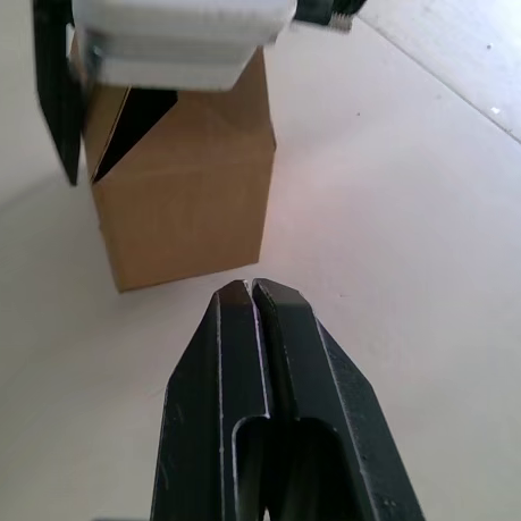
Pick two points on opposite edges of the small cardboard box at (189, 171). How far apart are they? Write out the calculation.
Real span ≈ 6.0 cm
Edge pixels: (93, 192), (273, 153)
Span in pixels = √((273 − 93)² + (192 − 153)²) = 184 px
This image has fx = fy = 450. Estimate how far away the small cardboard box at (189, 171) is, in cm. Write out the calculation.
Distance from the camera = focal length × real span ÷ span in pixels = 450 × 6.0 ÷ 184 = 14.7 cm
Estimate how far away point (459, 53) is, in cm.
29.6
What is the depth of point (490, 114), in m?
0.27
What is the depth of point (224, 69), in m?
0.10
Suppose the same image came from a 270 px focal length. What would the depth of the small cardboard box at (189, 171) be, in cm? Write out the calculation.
Distance from the camera = focal length × real span ÷ span in pixels = 270 × 6.0 ÷ 184 = 8.8 cm
